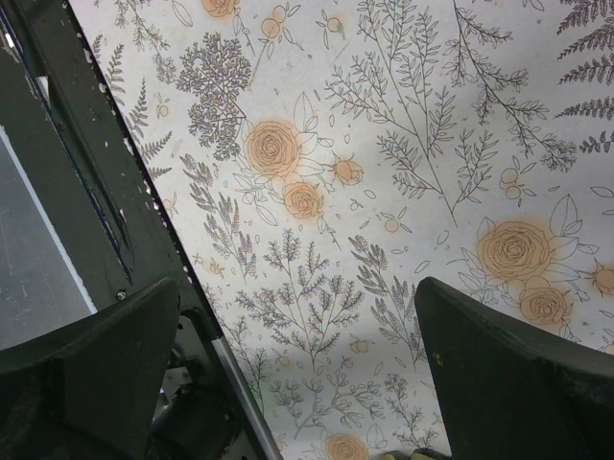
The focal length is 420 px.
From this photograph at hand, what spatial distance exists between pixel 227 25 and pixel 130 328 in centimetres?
23.5

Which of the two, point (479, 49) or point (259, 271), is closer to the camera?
point (479, 49)

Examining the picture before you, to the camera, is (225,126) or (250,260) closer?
(225,126)

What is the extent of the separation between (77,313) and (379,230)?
309 millimetres

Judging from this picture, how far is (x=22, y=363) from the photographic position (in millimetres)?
72

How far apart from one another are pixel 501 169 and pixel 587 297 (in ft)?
0.317

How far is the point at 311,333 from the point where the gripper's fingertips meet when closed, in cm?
18.8

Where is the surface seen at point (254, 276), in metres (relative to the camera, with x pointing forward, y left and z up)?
(0.328, 0.041, -0.037)

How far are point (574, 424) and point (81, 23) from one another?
37.4 cm

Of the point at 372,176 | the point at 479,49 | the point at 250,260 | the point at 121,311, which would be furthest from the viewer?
the point at 250,260

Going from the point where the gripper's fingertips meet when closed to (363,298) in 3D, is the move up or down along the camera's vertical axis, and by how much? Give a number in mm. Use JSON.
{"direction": "down", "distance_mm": 30}

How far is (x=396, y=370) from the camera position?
0.312 metres

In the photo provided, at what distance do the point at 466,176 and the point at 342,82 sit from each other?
0.320 ft

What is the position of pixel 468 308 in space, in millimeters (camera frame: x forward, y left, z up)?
(109, -42, -21)

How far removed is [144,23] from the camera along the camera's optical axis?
0.963 feet

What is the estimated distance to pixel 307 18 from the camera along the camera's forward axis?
0.850ft

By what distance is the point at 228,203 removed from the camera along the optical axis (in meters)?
0.316

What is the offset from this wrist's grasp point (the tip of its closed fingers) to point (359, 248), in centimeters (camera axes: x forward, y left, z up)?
(14.4, -4.0, 0.7)

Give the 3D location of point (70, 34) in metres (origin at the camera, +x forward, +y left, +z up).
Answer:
(0.315, 0.182, 0.150)

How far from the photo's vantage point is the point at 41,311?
0.416 m

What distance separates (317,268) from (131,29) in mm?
221

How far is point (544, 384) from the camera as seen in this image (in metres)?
0.072

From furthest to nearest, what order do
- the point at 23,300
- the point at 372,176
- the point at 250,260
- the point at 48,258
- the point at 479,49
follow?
the point at 23,300 → the point at 48,258 → the point at 250,260 → the point at 372,176 → the point at 479,49

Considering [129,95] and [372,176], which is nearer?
[372,176]

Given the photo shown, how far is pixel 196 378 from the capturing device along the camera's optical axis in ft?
1.202

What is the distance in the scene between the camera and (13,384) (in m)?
0.063

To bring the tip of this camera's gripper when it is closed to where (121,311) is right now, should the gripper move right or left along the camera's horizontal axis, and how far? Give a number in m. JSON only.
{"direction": "left", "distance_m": 0.044}
